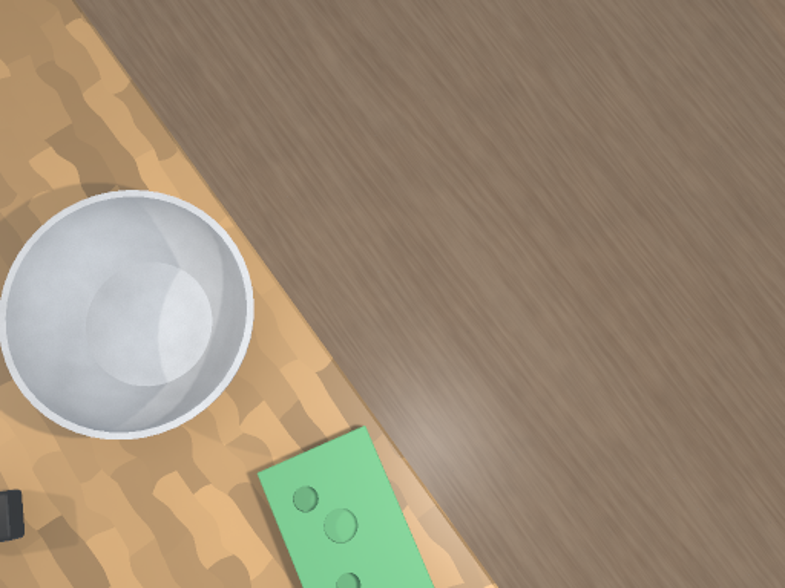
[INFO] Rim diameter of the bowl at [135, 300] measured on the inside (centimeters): 14.0
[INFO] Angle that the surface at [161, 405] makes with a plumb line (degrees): 39
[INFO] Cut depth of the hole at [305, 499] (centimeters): 0.6
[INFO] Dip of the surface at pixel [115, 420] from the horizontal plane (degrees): 62
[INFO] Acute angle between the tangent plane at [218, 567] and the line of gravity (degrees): 90
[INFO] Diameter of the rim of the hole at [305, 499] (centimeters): 1.6
